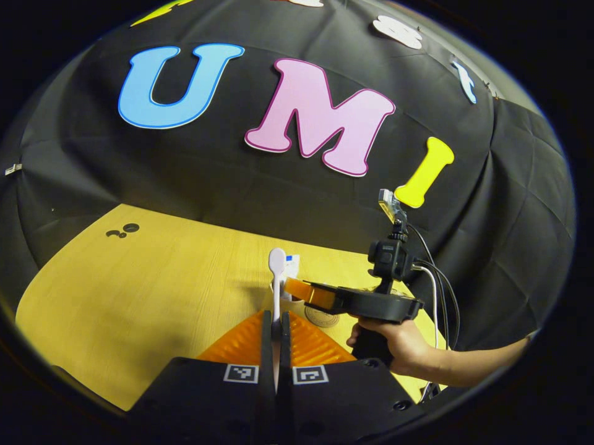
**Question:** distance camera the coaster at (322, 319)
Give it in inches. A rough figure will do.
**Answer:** 17 in

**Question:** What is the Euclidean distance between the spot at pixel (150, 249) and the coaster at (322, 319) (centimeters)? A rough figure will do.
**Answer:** 49 cm

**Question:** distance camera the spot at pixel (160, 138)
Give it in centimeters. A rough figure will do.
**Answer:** 39 cm

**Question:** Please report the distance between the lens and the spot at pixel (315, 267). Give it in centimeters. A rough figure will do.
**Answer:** 62 cm

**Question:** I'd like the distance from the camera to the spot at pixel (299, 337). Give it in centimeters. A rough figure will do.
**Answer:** 10 cm

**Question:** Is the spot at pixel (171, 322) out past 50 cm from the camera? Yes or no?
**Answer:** no

